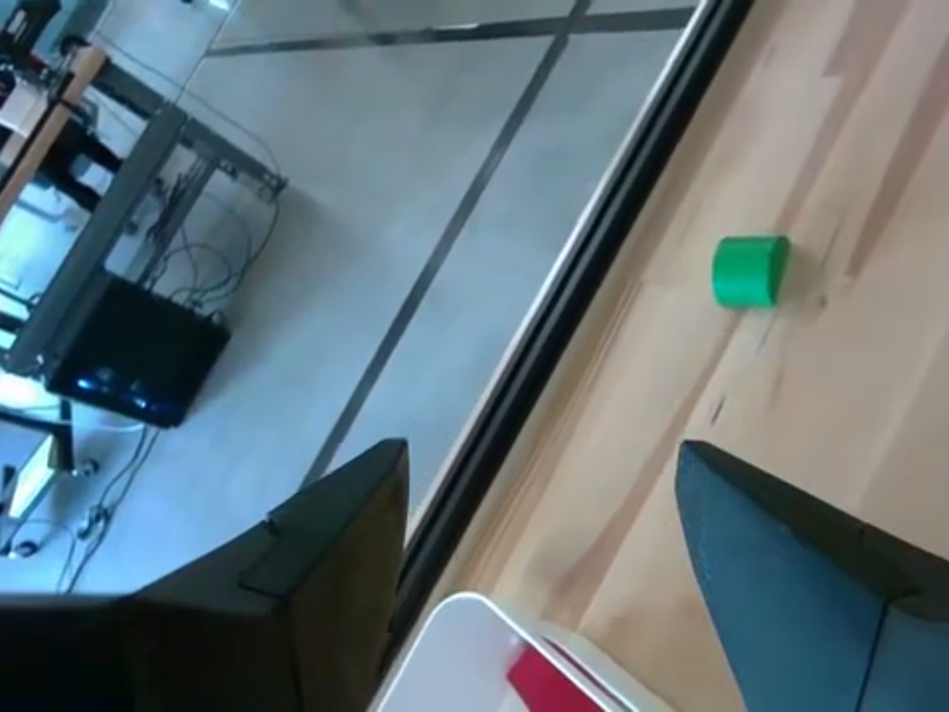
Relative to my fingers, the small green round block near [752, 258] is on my right.
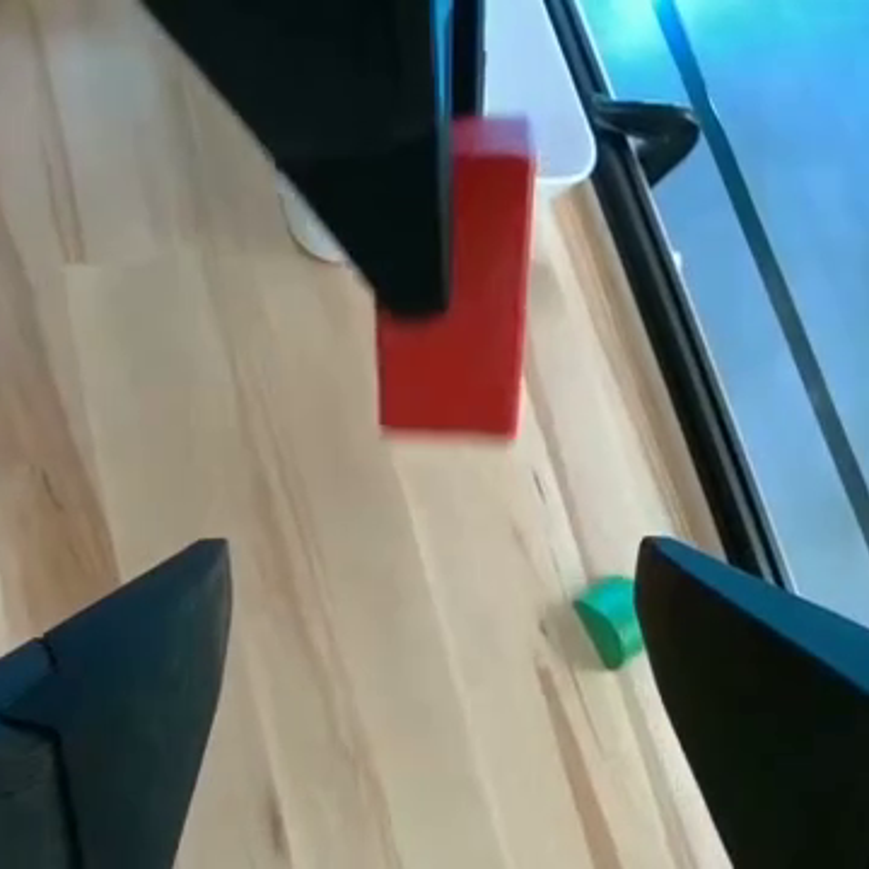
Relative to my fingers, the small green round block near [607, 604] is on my right.
